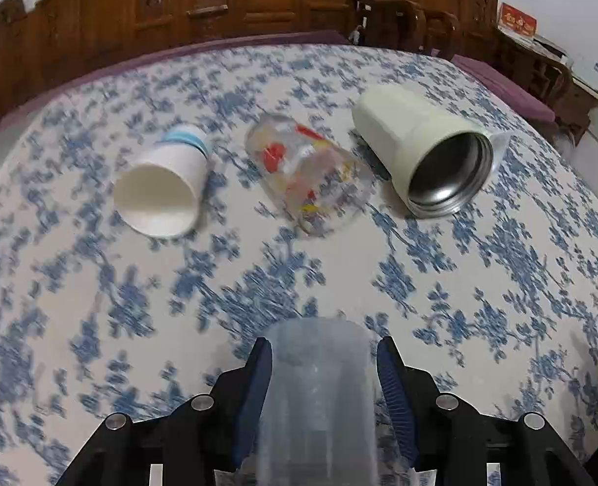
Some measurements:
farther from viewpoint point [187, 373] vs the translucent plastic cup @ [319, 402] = Point [187, 373].
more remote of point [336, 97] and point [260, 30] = Point [260, 30].
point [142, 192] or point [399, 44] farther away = Point [399, 44].
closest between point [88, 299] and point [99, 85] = Point [88, 299].
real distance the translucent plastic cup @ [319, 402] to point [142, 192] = 7.3 inches.
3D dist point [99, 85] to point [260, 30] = 31.0 inches.
